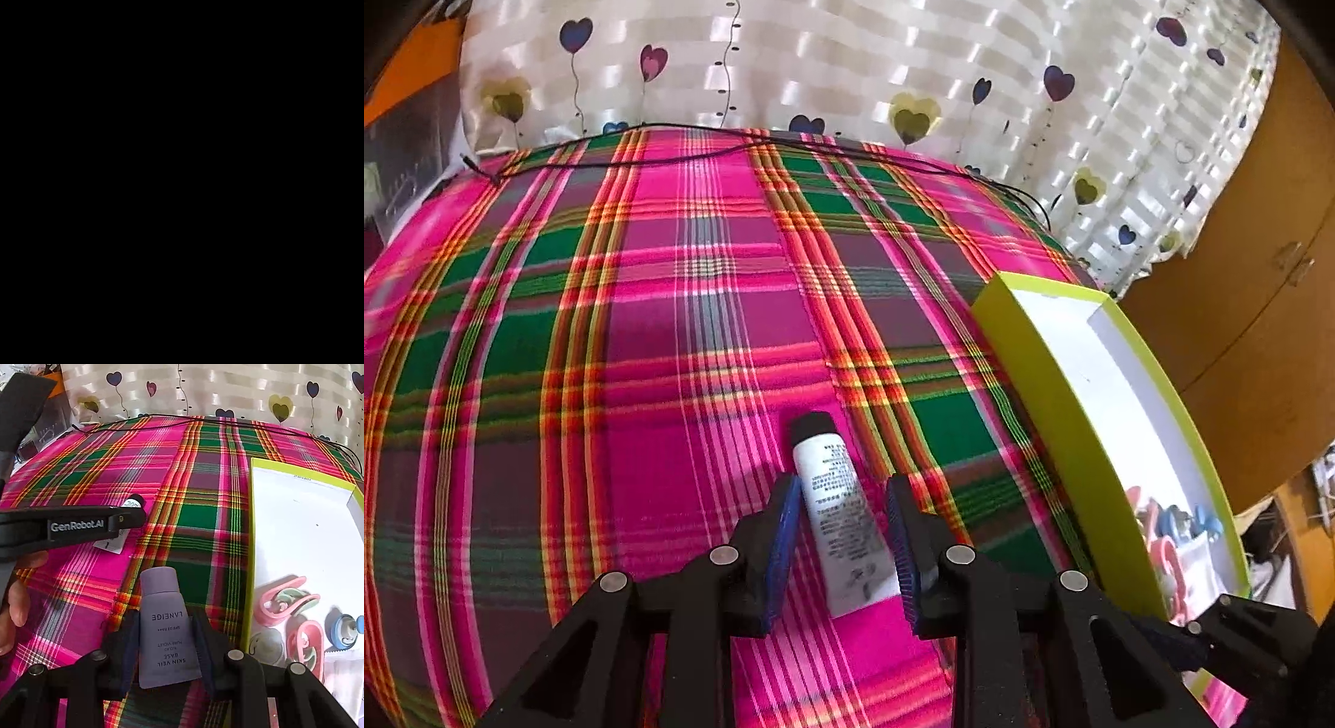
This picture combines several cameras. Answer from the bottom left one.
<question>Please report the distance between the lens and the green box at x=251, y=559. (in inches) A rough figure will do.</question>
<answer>5 inches.</answer>
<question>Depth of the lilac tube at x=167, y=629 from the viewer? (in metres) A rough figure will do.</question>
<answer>0.11 metres.</answer>
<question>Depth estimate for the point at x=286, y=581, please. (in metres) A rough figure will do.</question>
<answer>0.15 metres.</answer>
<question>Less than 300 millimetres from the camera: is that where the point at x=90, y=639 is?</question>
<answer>Yes.</answer>
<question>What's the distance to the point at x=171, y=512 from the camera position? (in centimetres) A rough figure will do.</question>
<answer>22 centimetres.</answer>
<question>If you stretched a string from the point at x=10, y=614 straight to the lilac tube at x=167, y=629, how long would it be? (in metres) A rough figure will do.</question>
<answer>0.10 metres.</answer>
